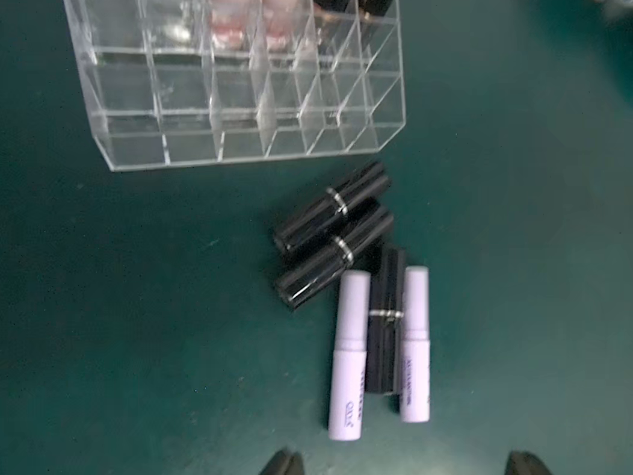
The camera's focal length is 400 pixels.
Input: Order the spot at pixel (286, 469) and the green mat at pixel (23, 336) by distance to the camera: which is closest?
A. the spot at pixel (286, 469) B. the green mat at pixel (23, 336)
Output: A. the spot at pixel (286, 469)
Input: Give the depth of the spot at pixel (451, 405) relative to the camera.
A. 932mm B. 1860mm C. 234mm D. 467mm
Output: C. 234mm
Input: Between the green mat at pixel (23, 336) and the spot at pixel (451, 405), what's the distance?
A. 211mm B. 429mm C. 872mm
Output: A. 211mm
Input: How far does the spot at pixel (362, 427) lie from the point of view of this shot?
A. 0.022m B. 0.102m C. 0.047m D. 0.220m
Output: D. 0.220m
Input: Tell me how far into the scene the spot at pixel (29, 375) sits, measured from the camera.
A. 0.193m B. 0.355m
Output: A. 0.193m
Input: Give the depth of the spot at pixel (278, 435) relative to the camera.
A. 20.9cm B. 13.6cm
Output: A. 20.9cm
